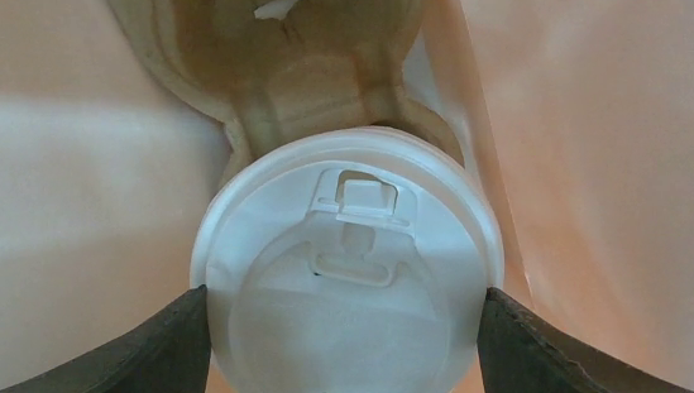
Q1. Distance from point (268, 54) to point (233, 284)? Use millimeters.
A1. Somewhere around 89 millimeters.

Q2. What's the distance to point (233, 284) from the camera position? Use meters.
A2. 0.136 meters.

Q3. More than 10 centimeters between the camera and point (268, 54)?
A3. Yep

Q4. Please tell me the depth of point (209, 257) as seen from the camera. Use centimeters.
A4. 13.4 centimeters from the camera.

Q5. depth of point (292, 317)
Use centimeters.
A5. Its depth is about 13.8 centimeters.

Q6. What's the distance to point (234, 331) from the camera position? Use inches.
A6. Point (234, 331) sits about 5.4 inches away.

